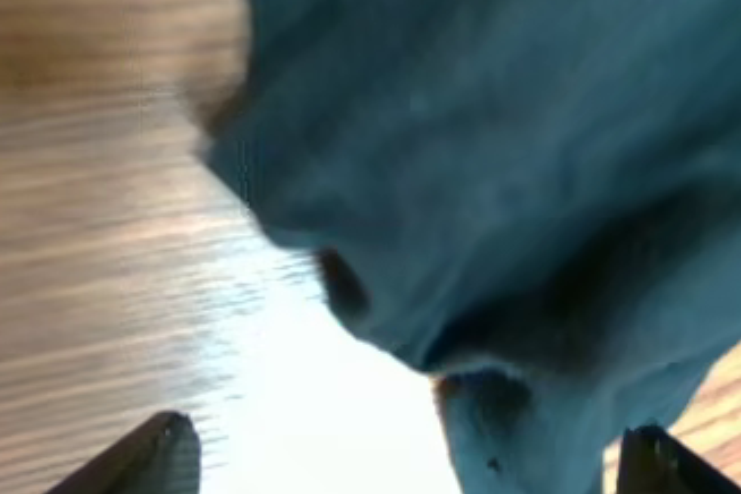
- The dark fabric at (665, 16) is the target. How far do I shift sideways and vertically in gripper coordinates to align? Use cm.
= right: 5.5, up: 3.6
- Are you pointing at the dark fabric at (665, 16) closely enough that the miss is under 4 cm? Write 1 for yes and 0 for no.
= 0
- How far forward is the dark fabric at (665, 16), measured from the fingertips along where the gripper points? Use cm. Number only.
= 8.8
